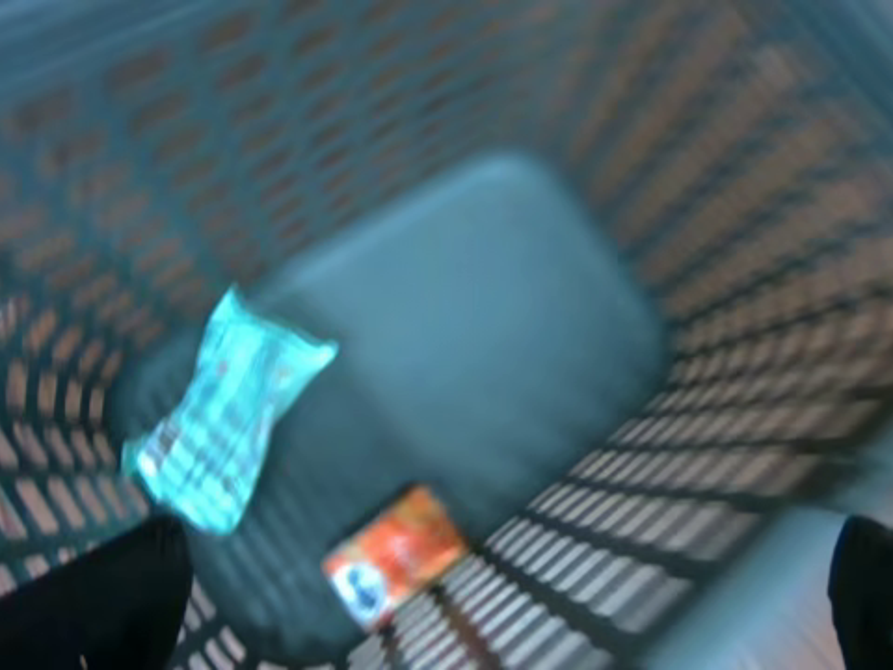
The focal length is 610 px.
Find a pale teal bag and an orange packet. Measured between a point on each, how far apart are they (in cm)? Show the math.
Pale teal bag: pixel (198, 456), depth ≈ 35.8 cm
Orange packet: pixel (406, 549), depth ≈ 37.7 cm
Difference across the image ≈ 13.6 cm
Depth difference = 37.7 - 35.8 = 1.9 cm
Distance = sqrt(difference across the image^2 + depth difference^2) = sqrt(13.6^2 + 1.9^2) = 13.7 cm
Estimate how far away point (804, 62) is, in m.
0.28
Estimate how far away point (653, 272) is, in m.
0.45
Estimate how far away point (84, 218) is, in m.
0.27
